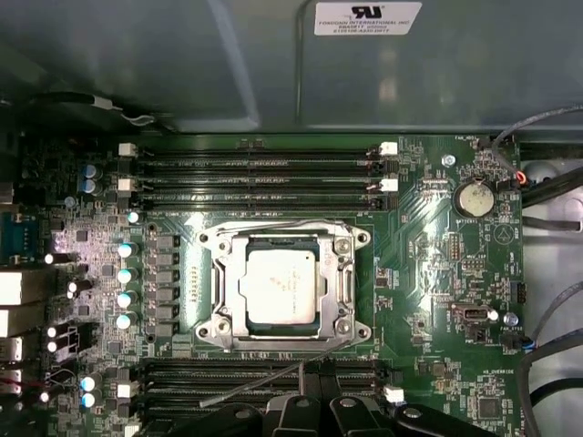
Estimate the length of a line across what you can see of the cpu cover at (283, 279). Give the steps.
Physical size: about 7.5 cm
Edges: (283, 222), (283, 350)
Size in the image = 350 - 222 = 128 px
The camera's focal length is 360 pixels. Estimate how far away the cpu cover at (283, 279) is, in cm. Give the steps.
Distance = focal length * physical size / size in the image = 360 * 7.5 / 128 = 21.1 cm
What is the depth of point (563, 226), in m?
0.228
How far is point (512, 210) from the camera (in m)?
0.215
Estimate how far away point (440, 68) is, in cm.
14.0
